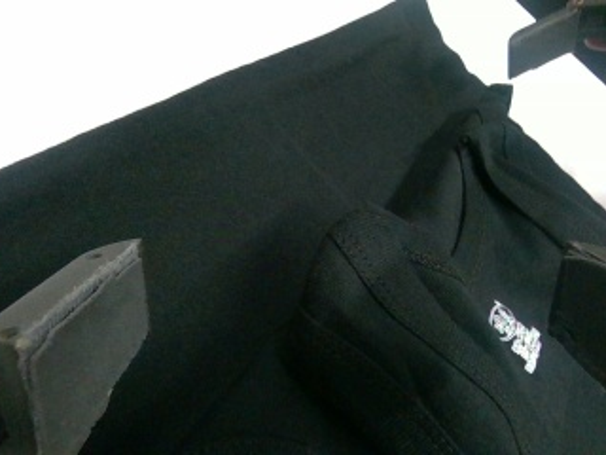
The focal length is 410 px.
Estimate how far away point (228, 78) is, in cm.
17.7
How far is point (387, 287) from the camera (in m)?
0.112
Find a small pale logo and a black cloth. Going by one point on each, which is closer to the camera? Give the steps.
Small pale logo: at (512, 328), depth ≈ 18.3 cm
Black cloth: at (353, 126), depth ≈ 20.8 cm
Comparison: 18.3 < 20.8
Closer: small pale logo
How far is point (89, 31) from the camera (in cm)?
16.8
